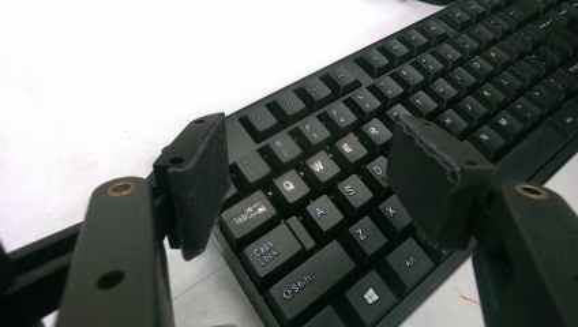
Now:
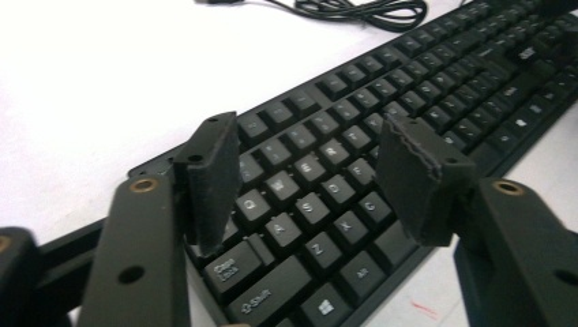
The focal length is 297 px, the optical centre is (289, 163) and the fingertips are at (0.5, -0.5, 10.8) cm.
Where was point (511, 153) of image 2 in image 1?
[575, 137]
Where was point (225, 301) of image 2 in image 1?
[265, 286]
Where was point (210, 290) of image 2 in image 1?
[249, 274]
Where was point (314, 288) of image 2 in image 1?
[358, 275]
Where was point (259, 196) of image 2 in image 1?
[298, 177]
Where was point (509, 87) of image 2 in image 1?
[574, 62]
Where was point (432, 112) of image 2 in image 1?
[485, 90]
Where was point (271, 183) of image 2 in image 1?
[311, 164]
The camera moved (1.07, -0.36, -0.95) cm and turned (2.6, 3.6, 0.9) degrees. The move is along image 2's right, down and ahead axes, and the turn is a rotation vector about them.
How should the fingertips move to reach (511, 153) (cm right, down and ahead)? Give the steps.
Same point in image 1: (575, 137)
Lens distortion: small
Without the rotation = (575, 137) rotated by (-2.6, -3.6, -0.9) degrees = (540, 148)
Parallax in x = 540 − 511 = 29 px
Pixels from centre = 540 − 289 = 251 px
Depth = (focal length × move right − pixels from centre × move ahead) / parallax = (297 × 1.07 − 251 × (-0.95)) / 29 = (317.79 − (-238.45)) / 29 = 556.24 / 29 = 19.2 cm
Right of the camera ≈ 14.6 cm
Down from the camera ≈ -0.7 cm
Offset = (right, down, depth) − fingertips = (14.6, -0.7, 19.2) − (0.5, -0.5, 10.8) = (14.1, -0.2, 8.4) cm
Between the fingers? no
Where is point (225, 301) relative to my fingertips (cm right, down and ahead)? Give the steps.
Same point in image 1: (265, 286)
Lens distortion: small
Without the rotation = (265, 286) rotated by (-2.6, -3.6, -0.9) degrees = (248, 304)
Parallax in x = 248 − 225 = 23 px
Pixels from centre = 248 − 289 = -41 px
Depth = (focal length × move right − pixels from centre × move ahead) / parallax = (297 × 1.07 − (-41) × (-0.95)) / 23 = (317.79 − 38.95) / 23 = 278.84 / 23 = 12.1 cm
Right of the camera = (x − centre x) × depth / focal length = (225 − 289) × 12.1 / 297 = -2.6 cm
Down from the camera = (y − centre y) × depth / focal length = (301 − 163) × 12.1 / 297 = 5.6 cm
Offset = (right, down, depth) − fingertips = (-2.6, 5.6, 12.1) − (0.5, -0.5, 10.8) = (-3.1, 6.1, 1.3) cm
Between the fingers? no
